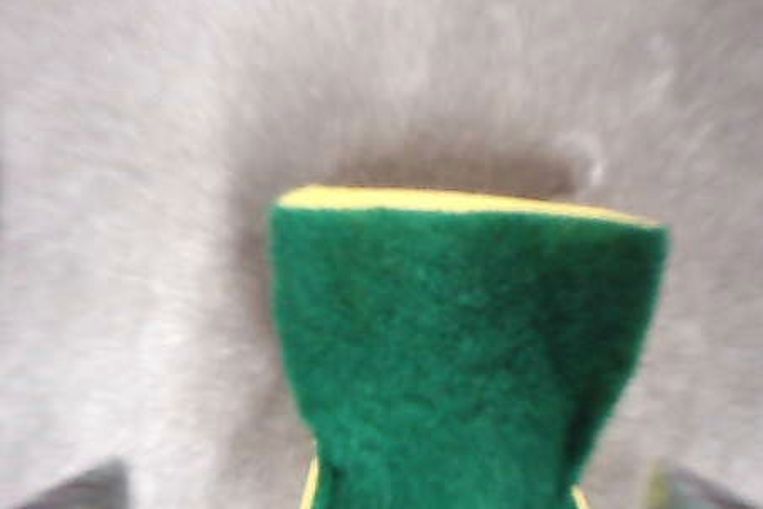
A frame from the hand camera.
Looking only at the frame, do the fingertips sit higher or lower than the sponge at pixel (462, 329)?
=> lower
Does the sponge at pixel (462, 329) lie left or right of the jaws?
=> right
